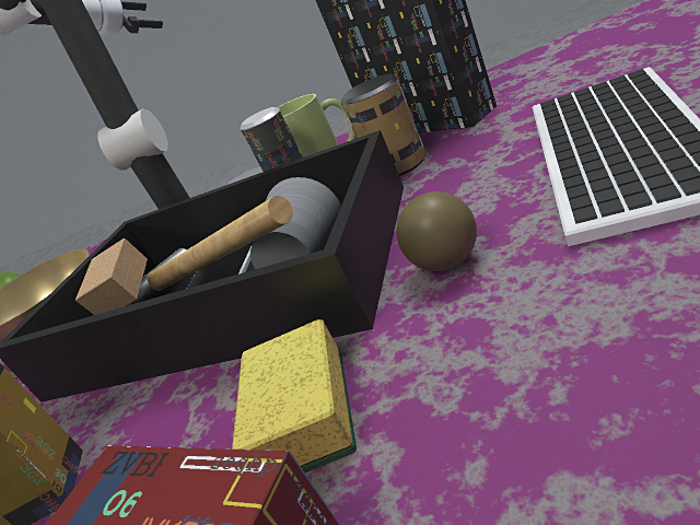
the spot at pixel (445, 438) to the hammer at (217, 246) dist (millimetres) = 296
the sponge at (295, 398) camera depth (millimetres) = 355
sensor-to-can at (387, 116) distance (millimetres) = 657
nearer of the spot at pixel (279, 361) and the keyboard at (620, 156) = spot at pixel (279, 361)
which nearer the hammer at (217, 246) vs the spot at pixel (445, 438) = spot at pixel (445, 438)
sensor-to-spot at pixel (676, 121) distance (millimetres) = 490
